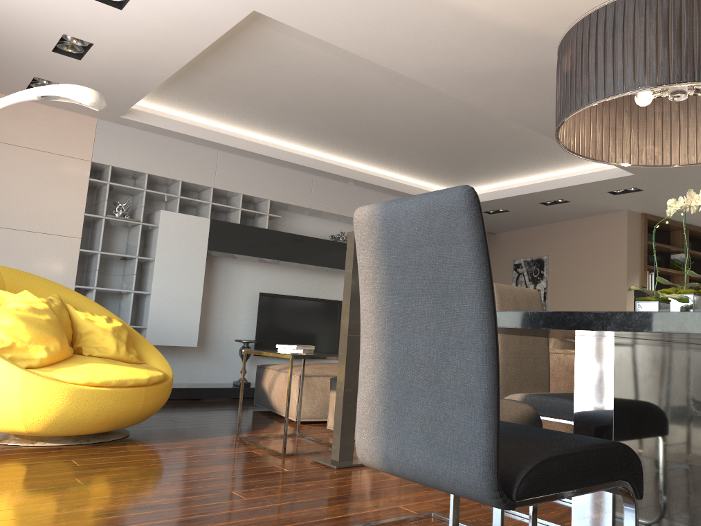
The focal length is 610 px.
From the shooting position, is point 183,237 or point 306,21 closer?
point 306,21

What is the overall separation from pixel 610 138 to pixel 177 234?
4825 mm

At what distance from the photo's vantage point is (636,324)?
1.12 metres

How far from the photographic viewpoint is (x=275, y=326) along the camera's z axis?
22.8ft

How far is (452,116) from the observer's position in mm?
5384

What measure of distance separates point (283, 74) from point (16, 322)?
102 inches

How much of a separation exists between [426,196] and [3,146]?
17.1 ft

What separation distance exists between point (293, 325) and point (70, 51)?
3.67 metres

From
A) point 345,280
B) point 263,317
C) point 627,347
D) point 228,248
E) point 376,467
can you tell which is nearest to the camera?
point 376,467

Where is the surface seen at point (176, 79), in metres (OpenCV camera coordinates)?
(-1.42, -1.51, 5.17)

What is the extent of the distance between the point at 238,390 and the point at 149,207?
204 cm

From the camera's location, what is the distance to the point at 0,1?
3788 millimetres

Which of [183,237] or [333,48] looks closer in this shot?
[333,48]

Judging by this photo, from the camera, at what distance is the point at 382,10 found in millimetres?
3398

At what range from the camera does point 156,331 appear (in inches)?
235

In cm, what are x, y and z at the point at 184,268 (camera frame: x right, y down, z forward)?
(-160, 5, 614)

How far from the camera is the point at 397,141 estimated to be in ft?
20.4

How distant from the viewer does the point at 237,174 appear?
6.52 m

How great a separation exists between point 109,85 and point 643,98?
432cm

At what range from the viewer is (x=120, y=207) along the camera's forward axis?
20.3ft

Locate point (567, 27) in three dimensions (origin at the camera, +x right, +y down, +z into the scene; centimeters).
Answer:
(123, -135, 335)

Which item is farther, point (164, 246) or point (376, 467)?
point (164, 246)

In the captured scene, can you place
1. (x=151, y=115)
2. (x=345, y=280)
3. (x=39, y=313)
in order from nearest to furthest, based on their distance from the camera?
(x=345, y=280), (x=39, y=313), (x=151, y=115)
